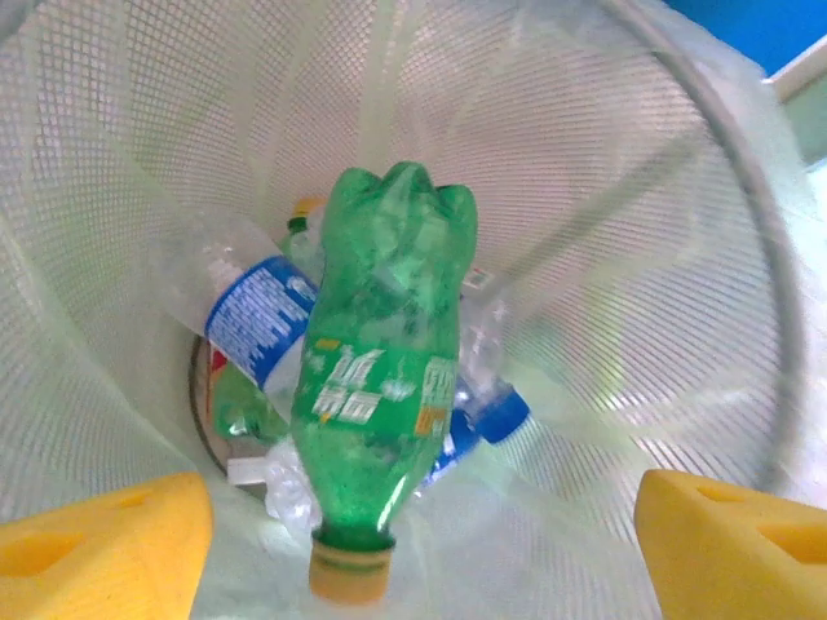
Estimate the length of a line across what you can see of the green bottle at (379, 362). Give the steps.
Real size ~ 12.3 cm
Edge pixels: (348, 550), (413, 163)
Size in the image = sqrt((413 - 348)**2 + (550 - 163)**2) = 392 px
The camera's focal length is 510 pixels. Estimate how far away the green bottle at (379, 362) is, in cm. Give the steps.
Distance from the camera = focal length * real size / size in the image = 510 * 12.3 / 392 = 16.0 cm
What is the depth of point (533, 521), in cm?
23.1
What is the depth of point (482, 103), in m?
0.242
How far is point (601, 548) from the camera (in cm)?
19.6
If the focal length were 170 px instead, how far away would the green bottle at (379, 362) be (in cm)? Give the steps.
Distance from the camera = focal length * real size / size in the image = 170 * 12.3 / 392 = 5.3 cm
